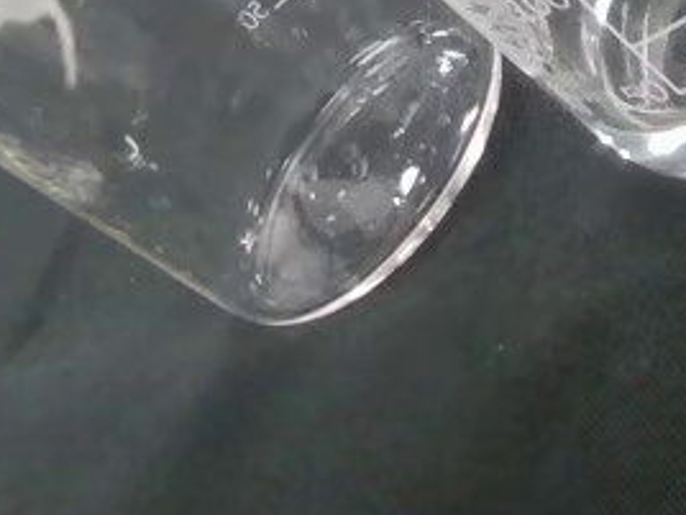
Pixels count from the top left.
<question>is the point at (623, 160) nearer to camera compared to the point at (147, 224)
(Y/N)</question>
<answer>Y</answer>
<question>is the point at (451, 29) nearer to camera compared to the point at (641, 252)
(Y/N)</question>
<answer>N</answer>
<question>is the point at (108, 495) nearer to camera compared to the point at (441, 459)
(Y/N)</question>
<answer>N</answer>
<question>Please report the distance between the lens and the point at (451, 78).</question>
<answer>24.0 cm</answer>
<question>What's the as-the-crow-flies distance from the point at (641, 252) to the point at (147, 224)?</question>
<answer>7.8 cm</answer>
